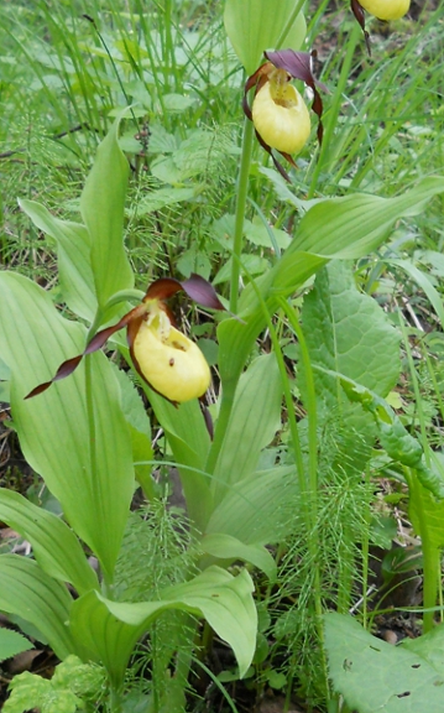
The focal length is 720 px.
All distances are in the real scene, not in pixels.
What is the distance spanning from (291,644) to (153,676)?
17 centimetres

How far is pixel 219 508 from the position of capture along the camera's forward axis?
3.55 feet

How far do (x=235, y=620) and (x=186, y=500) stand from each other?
38cm

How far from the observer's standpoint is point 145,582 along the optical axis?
906 millimetres

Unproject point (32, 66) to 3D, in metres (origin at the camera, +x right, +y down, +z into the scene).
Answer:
(-0.45, -0.69, 1.67)

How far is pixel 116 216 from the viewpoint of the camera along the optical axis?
0.74 metres

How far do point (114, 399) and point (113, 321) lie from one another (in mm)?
108

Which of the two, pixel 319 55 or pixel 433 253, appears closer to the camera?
pixel 433 253

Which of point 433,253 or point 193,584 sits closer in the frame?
point 193,584

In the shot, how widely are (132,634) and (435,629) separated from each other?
0.35 metres

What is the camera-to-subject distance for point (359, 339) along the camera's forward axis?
1081 mm

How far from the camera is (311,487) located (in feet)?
2.94

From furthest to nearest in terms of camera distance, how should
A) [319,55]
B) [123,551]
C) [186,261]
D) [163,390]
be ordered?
[319,55], [186,261], [123,551], [163,390]

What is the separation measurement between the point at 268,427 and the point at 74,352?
1.08ft

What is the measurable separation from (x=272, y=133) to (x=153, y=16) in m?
1.14

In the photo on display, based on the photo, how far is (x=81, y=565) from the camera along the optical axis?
3.16 ft

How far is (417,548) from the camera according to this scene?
119 cm

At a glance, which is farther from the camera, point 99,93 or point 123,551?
point 99,93

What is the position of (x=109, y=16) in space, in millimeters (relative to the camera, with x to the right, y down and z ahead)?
(-393, -1186, 2462)

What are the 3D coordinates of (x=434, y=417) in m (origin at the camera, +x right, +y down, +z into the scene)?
(0.44, 0.12, 1.50)

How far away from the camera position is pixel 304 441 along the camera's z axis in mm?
1034

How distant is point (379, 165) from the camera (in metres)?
1.92

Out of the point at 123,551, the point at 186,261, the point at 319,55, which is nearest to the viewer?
the point at 123,551
